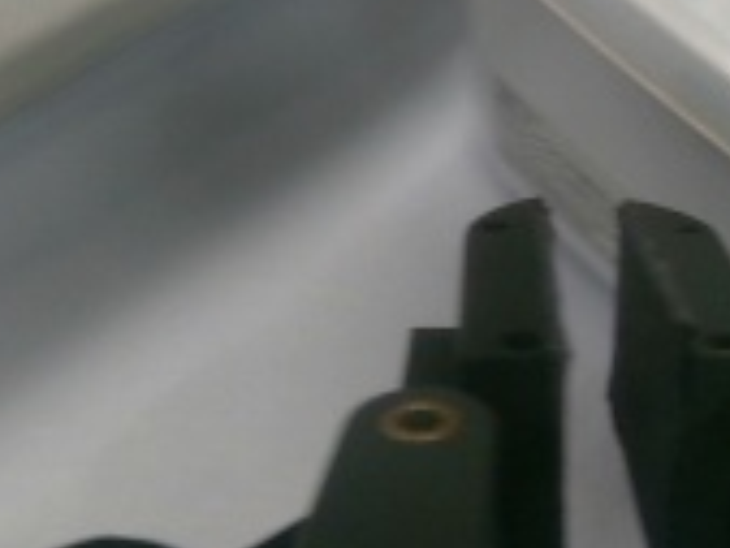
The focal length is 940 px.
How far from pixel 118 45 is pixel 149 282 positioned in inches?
1.63

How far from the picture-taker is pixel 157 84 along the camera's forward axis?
0.559 feet

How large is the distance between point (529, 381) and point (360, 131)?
0.09 meters

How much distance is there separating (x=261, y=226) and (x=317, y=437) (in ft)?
0.12

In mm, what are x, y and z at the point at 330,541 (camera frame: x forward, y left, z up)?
(64, 2, -18)

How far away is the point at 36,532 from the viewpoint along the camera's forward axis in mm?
136

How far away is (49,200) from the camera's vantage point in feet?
0.53

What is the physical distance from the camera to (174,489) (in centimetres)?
13.7

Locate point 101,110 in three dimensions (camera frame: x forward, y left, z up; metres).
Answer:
(0.169, 0.043, 0.028)

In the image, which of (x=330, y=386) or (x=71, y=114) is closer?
(x=330, y=386)

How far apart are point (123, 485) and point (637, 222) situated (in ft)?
0.27

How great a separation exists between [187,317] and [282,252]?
1.7 centimetres

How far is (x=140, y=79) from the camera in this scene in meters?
0.17

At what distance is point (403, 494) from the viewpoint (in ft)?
0.23

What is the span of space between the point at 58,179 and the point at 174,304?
3.2 cm

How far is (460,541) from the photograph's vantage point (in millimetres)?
63

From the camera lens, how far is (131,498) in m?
0.14

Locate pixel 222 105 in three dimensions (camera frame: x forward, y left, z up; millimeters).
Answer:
(167, 23, 29)

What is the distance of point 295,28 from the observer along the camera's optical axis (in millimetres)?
173
